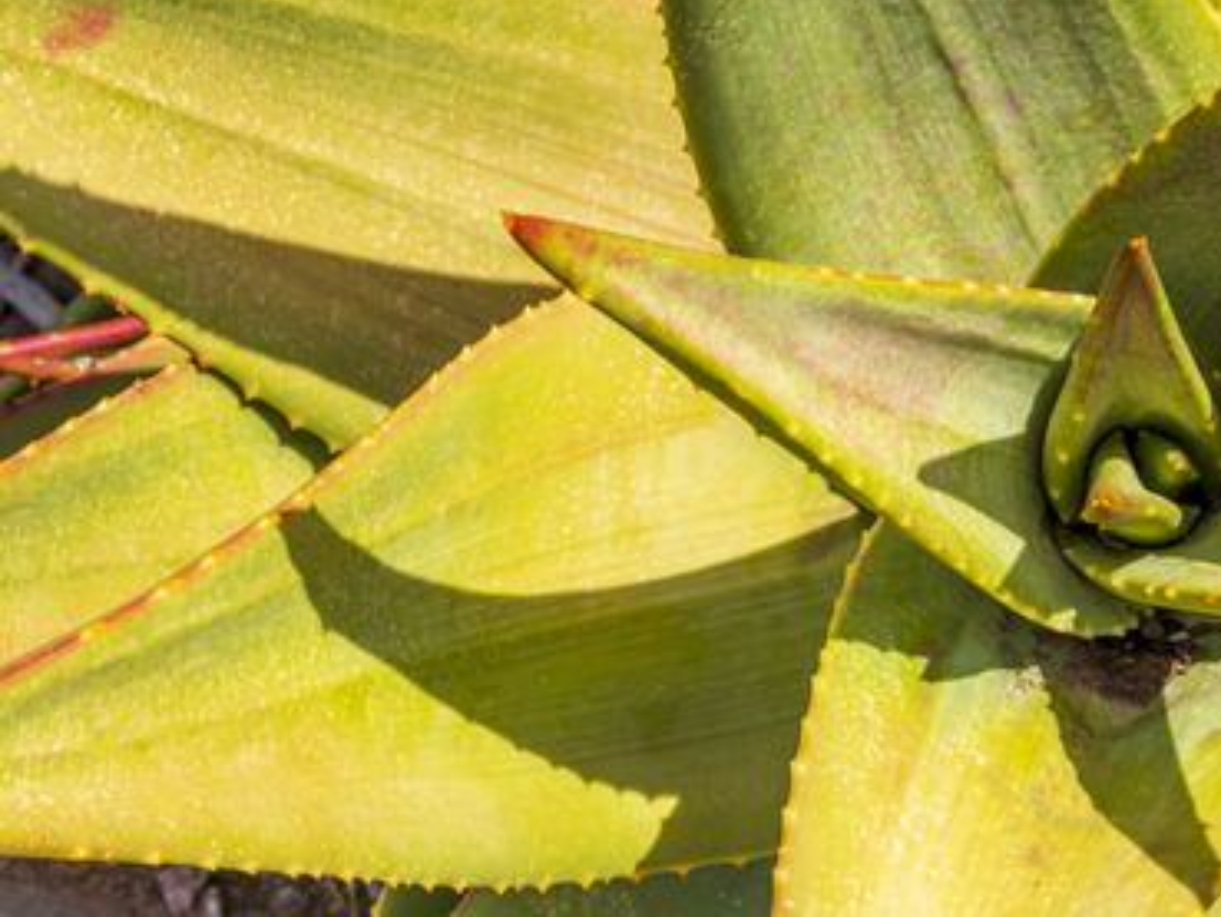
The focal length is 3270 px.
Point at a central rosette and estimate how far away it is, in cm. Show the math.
Position in the image: (1133, 418)
Edge pixels: (1133, 246), (1136, 544)
Span in pixels = √((1136 - 1133)² + (544 - 246)²) = 298 px
Physical span ≈ 7.0 cm
Depth = focal length · physical span / span in pixels = 3270 · 7.0 / 298 = 76.8 cm
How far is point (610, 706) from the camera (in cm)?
90.7
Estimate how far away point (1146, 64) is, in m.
0.84
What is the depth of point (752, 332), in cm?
72.6
